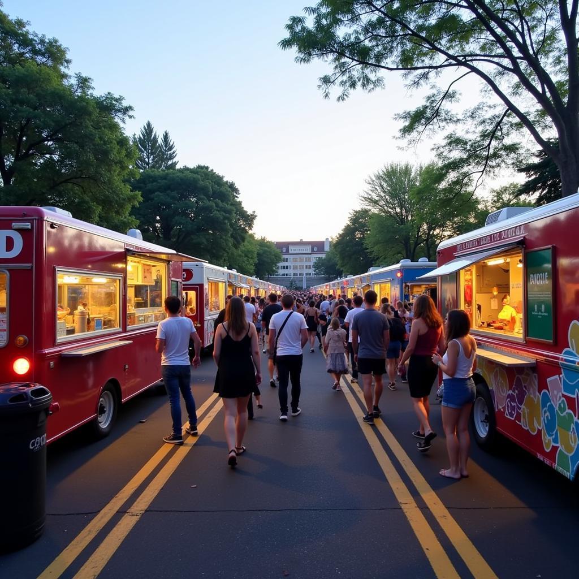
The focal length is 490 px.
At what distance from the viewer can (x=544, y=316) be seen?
15.0 feet

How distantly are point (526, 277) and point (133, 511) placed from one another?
4390mm

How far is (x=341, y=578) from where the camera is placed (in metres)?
3.24

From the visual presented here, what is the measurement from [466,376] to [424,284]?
12850 millimetres

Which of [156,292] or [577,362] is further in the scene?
[156,292]

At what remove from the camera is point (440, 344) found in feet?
20.0

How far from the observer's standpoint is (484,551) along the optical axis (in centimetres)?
359

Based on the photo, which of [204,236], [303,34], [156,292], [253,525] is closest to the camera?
[253,525]

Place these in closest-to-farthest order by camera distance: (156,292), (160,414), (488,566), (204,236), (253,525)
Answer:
1. (488,566)
2. (253,525)
3. (160,414)
4. (156,292)
5. (204,236)

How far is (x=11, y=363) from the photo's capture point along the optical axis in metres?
4.90

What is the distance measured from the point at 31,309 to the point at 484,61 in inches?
490

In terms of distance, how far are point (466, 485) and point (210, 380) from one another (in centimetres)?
754

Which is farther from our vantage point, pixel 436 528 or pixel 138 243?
pixel 138 243

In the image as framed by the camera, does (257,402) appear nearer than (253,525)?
No

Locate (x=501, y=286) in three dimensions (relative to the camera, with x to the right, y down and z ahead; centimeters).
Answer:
(309, -4, 716)

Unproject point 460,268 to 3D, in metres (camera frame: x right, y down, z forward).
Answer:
(2.08, -0.25, 5.99)

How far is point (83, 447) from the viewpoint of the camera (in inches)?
246

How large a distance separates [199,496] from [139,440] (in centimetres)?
225

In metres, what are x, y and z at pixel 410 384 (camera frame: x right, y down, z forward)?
(1.51, 1.18, 6.14)

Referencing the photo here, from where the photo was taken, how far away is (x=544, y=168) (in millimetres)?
22250

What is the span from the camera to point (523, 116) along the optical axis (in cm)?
1266

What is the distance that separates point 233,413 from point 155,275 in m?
5.27

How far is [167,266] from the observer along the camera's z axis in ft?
36.0
